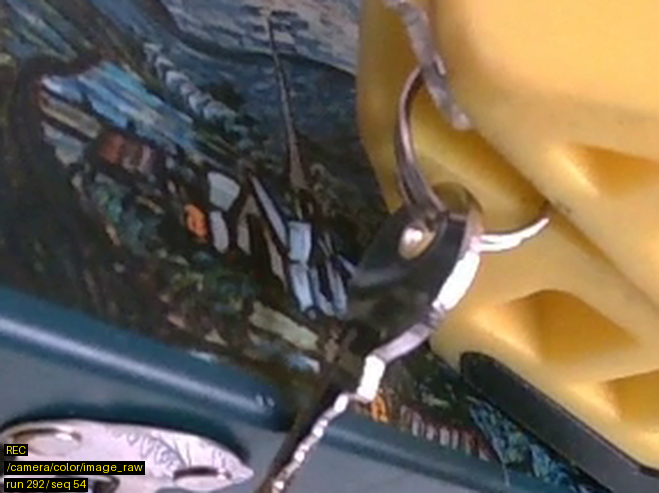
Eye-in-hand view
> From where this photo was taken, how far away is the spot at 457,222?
About 2.7 inches
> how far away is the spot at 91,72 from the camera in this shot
About 2.6 inches
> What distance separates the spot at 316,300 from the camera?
About 3.0 inches
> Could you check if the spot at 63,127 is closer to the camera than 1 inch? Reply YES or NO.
NO
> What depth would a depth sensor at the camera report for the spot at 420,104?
About 2.6 inches
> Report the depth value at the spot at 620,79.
About 2.4 inches
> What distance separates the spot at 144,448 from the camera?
About 2.5 inches
